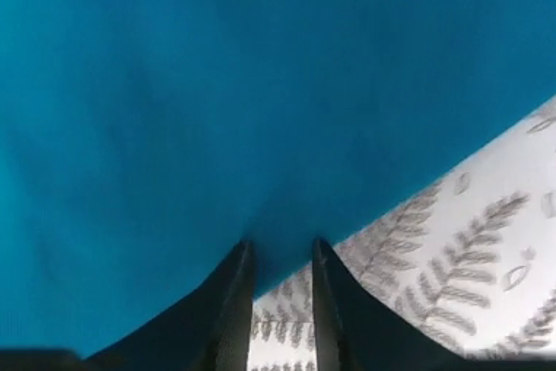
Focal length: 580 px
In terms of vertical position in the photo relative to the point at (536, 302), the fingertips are further up.
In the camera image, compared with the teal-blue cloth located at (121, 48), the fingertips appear lower.
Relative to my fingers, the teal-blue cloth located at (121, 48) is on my left.
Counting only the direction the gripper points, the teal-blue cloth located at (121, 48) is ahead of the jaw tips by 24 millimetres.
